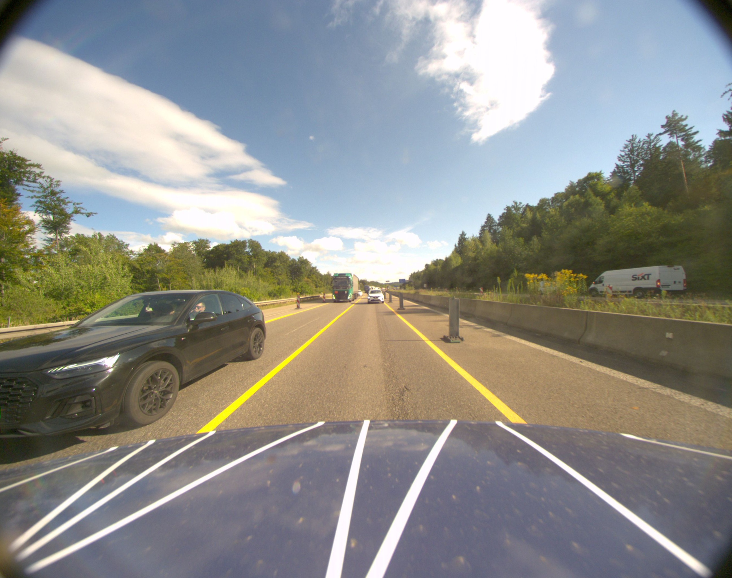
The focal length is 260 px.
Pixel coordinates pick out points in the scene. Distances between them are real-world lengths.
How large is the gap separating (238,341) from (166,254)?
256 feet

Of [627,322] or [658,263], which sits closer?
[627,322]

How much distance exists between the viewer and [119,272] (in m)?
26.3

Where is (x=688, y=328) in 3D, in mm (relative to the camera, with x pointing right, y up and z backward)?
(5978, -674, -4782)

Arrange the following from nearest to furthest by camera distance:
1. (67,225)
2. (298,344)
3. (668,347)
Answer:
(668,347) → (298,344) → (67,225)

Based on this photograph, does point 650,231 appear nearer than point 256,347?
No

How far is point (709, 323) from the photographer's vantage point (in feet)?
15.4

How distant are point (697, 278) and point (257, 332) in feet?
109

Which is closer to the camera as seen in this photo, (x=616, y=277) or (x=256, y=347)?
(x=256, y=347)

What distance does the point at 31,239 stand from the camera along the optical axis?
29.2 m

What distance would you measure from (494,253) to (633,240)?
111ft

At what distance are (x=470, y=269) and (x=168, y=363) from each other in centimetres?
7632

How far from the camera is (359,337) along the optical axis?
8928 mm

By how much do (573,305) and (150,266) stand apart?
213ft

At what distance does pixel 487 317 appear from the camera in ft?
38.6

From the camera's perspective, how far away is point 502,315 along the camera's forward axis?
10630 mm

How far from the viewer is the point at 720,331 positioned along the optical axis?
437cm

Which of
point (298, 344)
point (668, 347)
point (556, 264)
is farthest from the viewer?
point (556, 264)

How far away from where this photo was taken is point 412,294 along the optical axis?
36.2m

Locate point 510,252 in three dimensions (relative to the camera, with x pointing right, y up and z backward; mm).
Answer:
(30109, 8338, -54054)

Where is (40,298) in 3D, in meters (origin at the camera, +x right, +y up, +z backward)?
(-24.95, -0.51, -19.60)

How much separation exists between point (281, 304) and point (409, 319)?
62.9 feet

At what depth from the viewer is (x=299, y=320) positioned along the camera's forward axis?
14.8 m
